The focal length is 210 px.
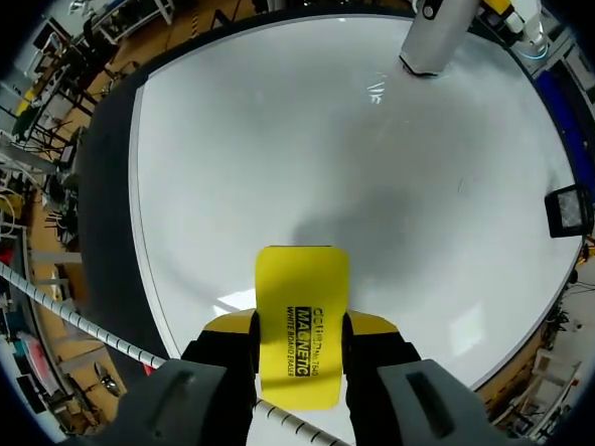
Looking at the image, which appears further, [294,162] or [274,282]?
[294,162]

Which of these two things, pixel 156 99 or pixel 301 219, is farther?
pixel 156 99

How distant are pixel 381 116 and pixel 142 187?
0.268m

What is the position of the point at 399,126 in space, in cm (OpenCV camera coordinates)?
(10.3, -9.8, 18.2)

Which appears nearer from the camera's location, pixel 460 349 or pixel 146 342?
pixel 460 349

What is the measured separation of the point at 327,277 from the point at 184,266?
14.4 centimetres

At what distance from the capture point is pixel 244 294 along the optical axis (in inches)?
6.74

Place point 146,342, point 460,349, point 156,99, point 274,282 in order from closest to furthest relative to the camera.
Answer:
point 274,282 → point 460,349 → point 146,342 → point 156,99

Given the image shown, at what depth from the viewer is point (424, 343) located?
0.155 meters

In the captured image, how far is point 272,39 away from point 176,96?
0.149 meters

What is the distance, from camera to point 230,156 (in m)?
0.187

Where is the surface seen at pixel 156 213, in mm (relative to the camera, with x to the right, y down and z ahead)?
(-146, -9, 185)

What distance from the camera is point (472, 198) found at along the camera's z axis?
16.8 cm

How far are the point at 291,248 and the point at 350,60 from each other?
23.7cm

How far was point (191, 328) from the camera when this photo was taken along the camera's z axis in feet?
0.555

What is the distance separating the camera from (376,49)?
0.646 feet

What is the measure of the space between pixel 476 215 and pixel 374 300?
0.475 feet

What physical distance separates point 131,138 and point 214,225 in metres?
0.187

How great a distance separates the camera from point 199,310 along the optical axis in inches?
6.74

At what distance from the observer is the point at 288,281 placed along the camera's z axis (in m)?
0.099

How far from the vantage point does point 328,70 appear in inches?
7.65

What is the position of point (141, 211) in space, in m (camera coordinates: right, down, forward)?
(-0.171, -0.012, 0.186)

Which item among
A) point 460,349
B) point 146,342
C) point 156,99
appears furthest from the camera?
point 156,99
